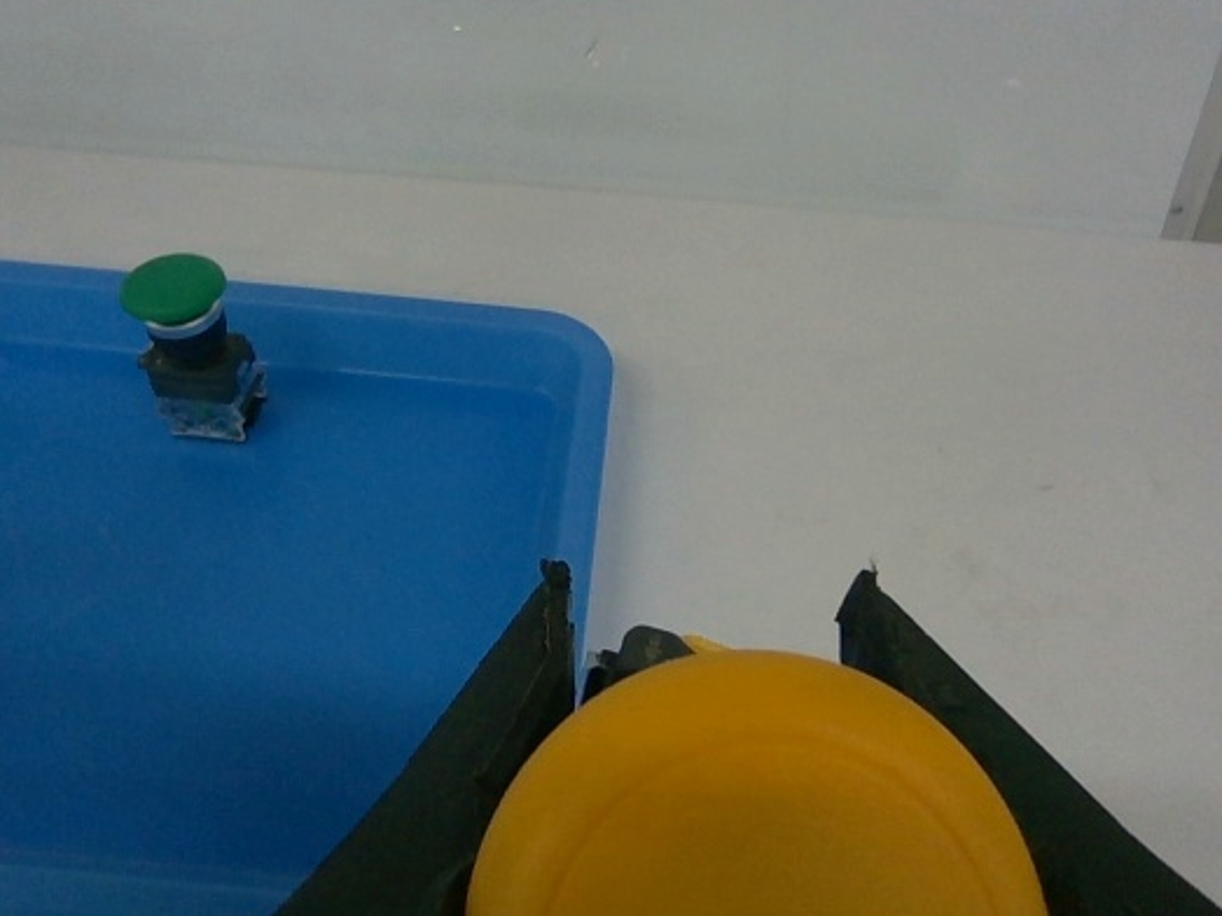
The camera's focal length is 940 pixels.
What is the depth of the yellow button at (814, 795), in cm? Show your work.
Actual size: about 3.5 cm
Edge pixels: (505, 795), (998, 795)
Apparent size = 998 - 505 = 493 px
Depth = focal length * actual size / apparent size = 940 * 3.5 / 493 = 6.7 cm
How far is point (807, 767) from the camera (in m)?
0.064
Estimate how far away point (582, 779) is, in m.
0.066
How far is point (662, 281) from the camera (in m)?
0.497
